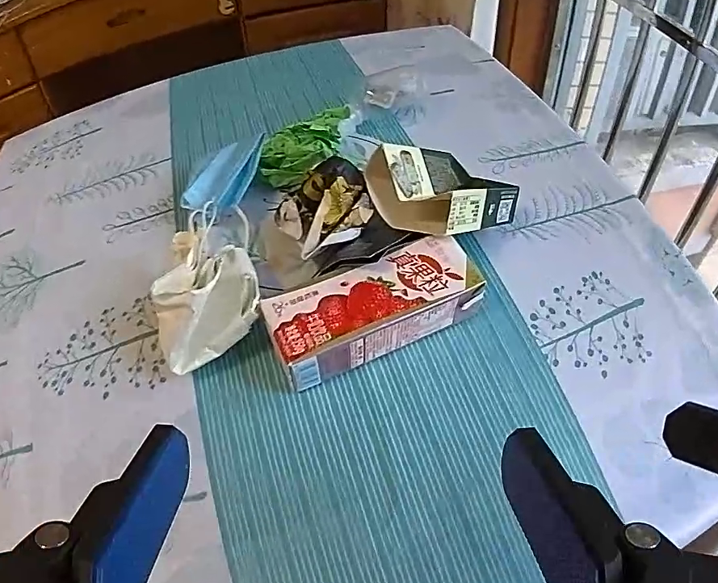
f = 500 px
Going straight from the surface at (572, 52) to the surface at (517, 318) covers 32 inches.
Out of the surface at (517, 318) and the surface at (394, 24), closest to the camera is the surface at (517, 318).
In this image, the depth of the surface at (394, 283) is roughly 12 inches.
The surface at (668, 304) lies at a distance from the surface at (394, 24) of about 37 inches.
